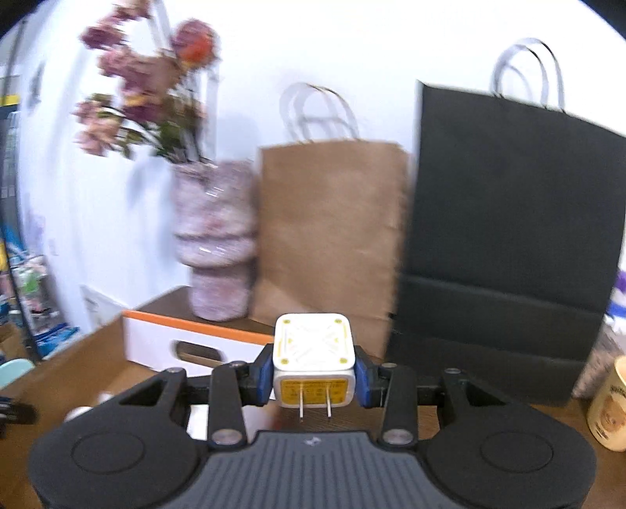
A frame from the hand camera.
(1) will need to grip the white plug cube, how wide is it
[a] 0.28 meters [b] 0.14 meters [c] 0.03 meters [d] 0.07 meters
Solution: c
(2) distance from camera to the brown paper bag at [331, 216]?
[a] 0.76 meters [b] 0.36 meters
Solution: b
(3) Could you figure out which of the white plug cube and the vase is farther away?
[a] the vase [b] the white plug cube
Solution: a
